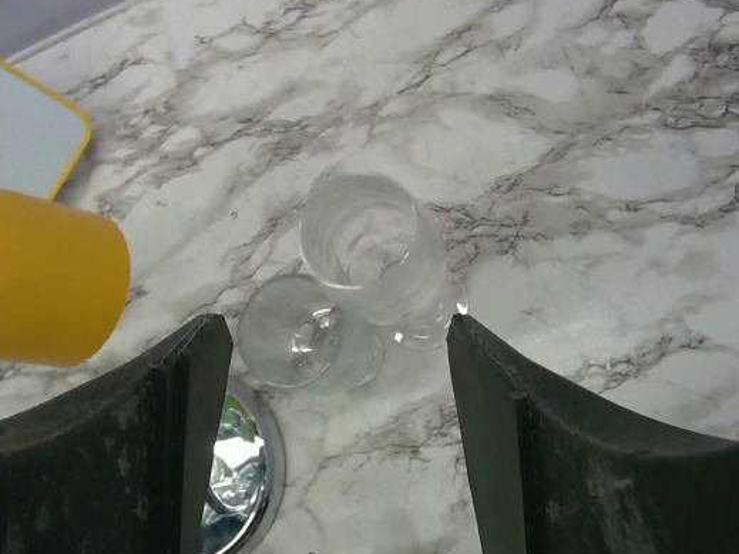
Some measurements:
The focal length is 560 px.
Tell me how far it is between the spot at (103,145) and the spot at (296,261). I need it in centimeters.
approx. 25.5 cm

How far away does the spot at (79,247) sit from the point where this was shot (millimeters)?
approx. 253 mm

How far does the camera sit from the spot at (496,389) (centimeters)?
approx. 9.7 cm

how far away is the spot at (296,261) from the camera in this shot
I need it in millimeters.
approx. 459 mm

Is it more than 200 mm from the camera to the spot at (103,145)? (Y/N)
Y

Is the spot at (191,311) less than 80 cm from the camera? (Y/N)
Y

